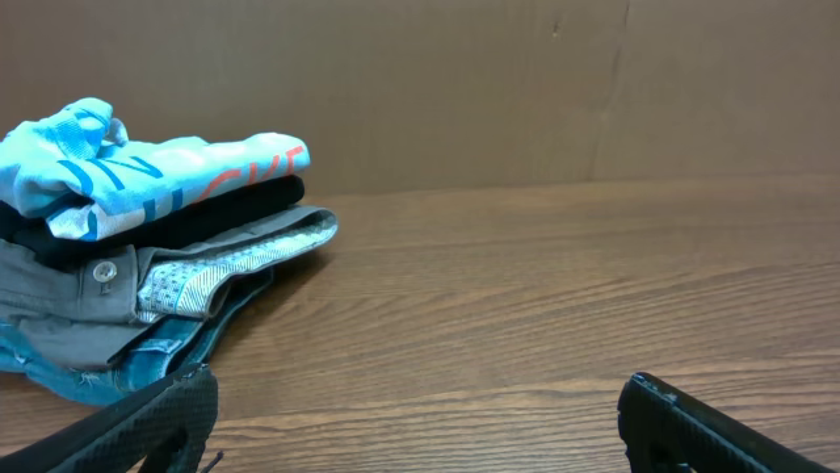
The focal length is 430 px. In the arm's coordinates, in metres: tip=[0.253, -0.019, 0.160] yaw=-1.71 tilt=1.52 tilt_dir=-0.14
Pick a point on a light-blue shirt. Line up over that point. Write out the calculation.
Light-blue shirt: pixel (145, 171)
Going straight down, the gripper lands: below the image
Offset right in the image ≈ -0.179 m
Offset up in the image ≈ 0.194 m
Image right, in the arm's axes = (cos(yaw), sin(yaw)) = (cos(-1.71), sin(-1.71)) = (-0.139, -0.990)
Image up, in the arm's axes = (-sin(yaw), cos(yaw)) = (0.990, -0.139)
Move = offset right × image right + offset up × image up = -0.179 × (-0.139, -0.990) + 0.194 × (0.990, -0.139) = (0.217, 0.150) m
Goal = tip + move = (0.253, -0.019) + (0.217, 0.150) = (0.470, 0.131) m
Distance to move = √(0.217² + 0.150²) = 0.264 m
Lined up before moving (within 0.02 m)? 0.264 ≥ 0.02, so no
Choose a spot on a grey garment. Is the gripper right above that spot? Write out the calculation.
Grey garment: pixel (79, 284)
Going straight down, the gripper lands: below the image
Offset right in the image ≈ -0.224 m
Offset up in the image ≈ 0.162 m
Image right, in the arm's axes = (cos(yaw), sin(yaw)) = (cos(-1.71), sin(-1.71)) = (-0.139, -0.990)
Image up, in the arm's axes = (-sin(yaw), cos(yaw)) = (0.990, -0.139)
Move = offset right × image right + offset up × image up = -0.224 × (-0.139, -0.990) + 0.162 × (0.990, -0.139) = (0.192, 0.199) m
Goal = tip + move = (0.253, -0.019) + (0.192, 0.199) = (0.445, 0.180) m
Distance to move = √(0.192² + 0.199²) = 0.277 m
Lined up (within 0.02 m)? 0.277 ≥ 0.02, so no
